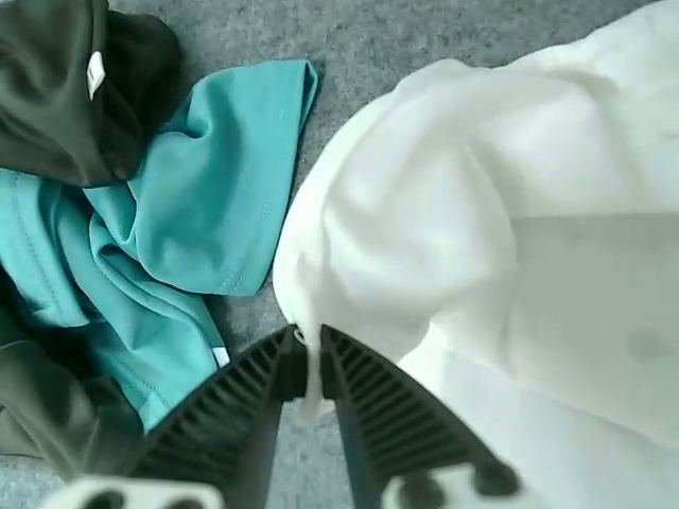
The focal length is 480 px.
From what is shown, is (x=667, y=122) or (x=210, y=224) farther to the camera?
(x=210, y=224)

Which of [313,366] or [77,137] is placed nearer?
[313,366]

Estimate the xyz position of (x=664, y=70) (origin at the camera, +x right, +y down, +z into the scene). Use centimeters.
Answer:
(9.8, -5.6, 14.4)

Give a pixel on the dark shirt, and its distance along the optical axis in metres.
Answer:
[75, 85], 0.189 metres

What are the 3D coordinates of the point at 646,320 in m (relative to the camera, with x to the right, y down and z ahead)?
(0.095, 0.020, 0.148)

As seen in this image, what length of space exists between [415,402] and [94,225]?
0.166m

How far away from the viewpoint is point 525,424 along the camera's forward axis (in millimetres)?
159

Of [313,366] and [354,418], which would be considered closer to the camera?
[354,418]

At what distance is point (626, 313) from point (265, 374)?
0.115 m

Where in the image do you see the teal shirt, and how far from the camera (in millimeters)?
[202, 202], 210 millimeters

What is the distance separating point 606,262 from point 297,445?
138 mm

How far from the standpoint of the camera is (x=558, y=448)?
0.510ft

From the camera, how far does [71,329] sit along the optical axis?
9.02 inches

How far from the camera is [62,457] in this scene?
213mm

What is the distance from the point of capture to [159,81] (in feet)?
0.796

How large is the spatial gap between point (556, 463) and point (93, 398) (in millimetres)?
192

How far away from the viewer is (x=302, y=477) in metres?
0.199

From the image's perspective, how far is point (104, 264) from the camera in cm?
20.1

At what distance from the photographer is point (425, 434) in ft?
0.294
